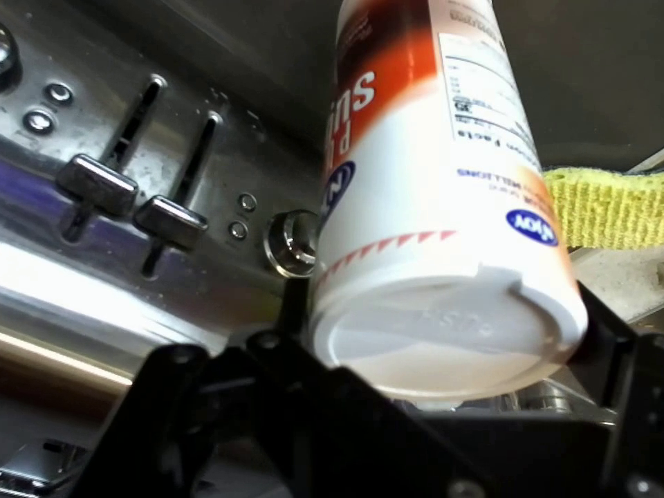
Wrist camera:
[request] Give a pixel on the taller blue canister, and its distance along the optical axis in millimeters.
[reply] Can't see any taller blue canister
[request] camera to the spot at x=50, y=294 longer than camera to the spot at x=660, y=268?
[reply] No
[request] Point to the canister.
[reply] x=429, y=173
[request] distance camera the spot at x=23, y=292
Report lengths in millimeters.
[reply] 199
